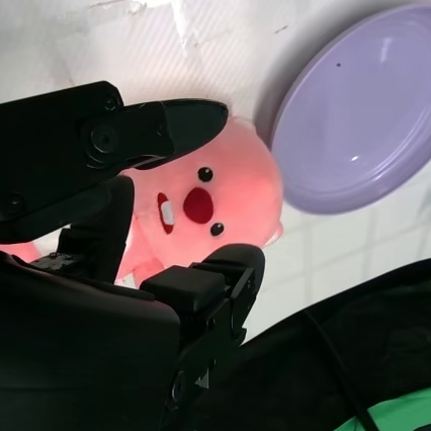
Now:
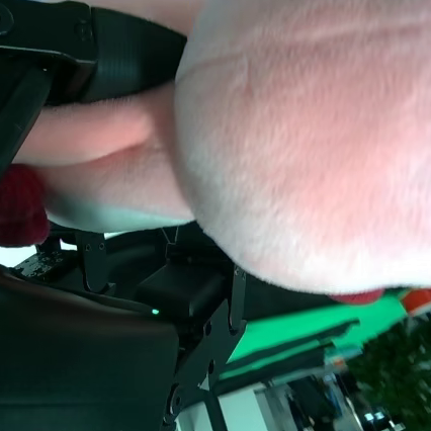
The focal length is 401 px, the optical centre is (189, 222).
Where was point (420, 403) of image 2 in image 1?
out of view
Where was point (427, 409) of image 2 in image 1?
out of view
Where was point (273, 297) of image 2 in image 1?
out of view
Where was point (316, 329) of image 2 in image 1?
out of view
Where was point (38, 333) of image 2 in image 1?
on the gripper
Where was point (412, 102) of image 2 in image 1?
out of view
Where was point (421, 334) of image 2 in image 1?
out of view
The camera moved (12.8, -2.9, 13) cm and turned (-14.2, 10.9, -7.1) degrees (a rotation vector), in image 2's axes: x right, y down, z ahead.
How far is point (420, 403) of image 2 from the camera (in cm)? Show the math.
Match in image 1: out of view, so can't triangulate
Estimated depth ≈ 349.5 cm
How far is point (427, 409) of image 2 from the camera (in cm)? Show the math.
Match in image 1: out of view, so can't triangulate
Estimated depth ≈ 347.6 cm
